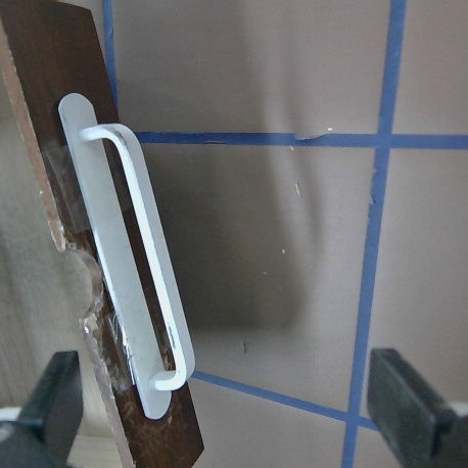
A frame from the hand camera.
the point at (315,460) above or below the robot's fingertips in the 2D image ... Below.
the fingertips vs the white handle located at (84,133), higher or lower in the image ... Lower.
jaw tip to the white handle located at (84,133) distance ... 0.161 m.
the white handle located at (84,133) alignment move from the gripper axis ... 0.072 m to the left, then 0.076 m up.
